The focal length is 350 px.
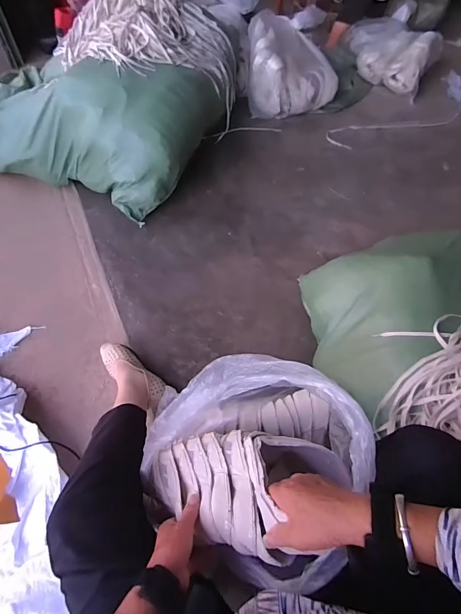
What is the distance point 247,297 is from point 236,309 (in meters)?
0.06

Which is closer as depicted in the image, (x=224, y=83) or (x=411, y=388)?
(x=411, y=388)

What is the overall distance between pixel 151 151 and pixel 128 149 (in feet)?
0.23

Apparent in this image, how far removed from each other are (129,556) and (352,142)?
1783 mm

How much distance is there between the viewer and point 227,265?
3.978ft

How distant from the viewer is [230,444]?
574 mm

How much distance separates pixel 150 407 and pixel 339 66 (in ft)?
7.12

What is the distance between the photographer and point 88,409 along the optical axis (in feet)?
3.05

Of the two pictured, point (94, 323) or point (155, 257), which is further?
point (155, 257)

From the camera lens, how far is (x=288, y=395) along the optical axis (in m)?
0.72

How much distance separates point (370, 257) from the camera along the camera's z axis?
841 mm

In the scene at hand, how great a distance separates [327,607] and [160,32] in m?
1.52

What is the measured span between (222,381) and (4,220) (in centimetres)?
114.3

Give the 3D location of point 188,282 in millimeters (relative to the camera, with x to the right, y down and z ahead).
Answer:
(-139, -80, 1165)

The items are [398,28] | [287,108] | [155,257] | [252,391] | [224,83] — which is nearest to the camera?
[252,391]

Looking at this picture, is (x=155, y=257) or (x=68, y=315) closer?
(x=68, y=315)

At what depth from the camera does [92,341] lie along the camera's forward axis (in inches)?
41.06

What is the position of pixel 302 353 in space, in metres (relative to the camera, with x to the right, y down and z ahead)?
(0.214, 0.139, 1.053)

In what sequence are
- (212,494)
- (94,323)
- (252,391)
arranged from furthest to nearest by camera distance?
(94,323) → (252,391) → (212,494)

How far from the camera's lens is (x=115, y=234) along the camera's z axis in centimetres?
126.9

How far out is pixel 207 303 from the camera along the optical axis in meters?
1.10

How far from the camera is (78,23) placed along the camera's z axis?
1.33 metres

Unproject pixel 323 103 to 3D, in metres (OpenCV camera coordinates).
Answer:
(0.473, -1.032, 1.790)
